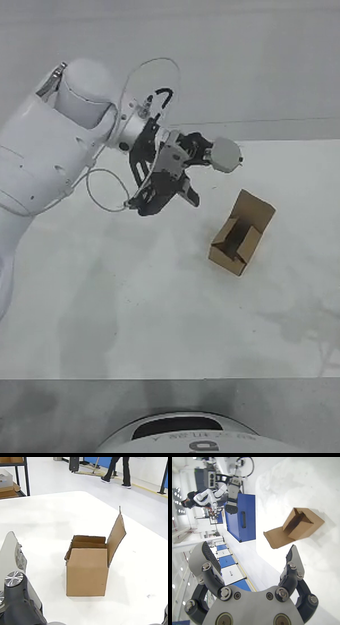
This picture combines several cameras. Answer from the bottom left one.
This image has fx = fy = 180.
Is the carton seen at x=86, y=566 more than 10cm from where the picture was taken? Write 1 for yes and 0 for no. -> 1
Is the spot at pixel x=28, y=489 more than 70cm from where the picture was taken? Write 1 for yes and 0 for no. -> 1
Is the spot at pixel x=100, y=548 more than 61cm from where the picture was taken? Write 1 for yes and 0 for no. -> 0
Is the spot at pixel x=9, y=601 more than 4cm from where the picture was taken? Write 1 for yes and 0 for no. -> 1
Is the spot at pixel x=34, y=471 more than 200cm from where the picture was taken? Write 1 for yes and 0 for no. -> 1
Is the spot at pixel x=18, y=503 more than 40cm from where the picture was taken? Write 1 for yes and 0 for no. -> 1
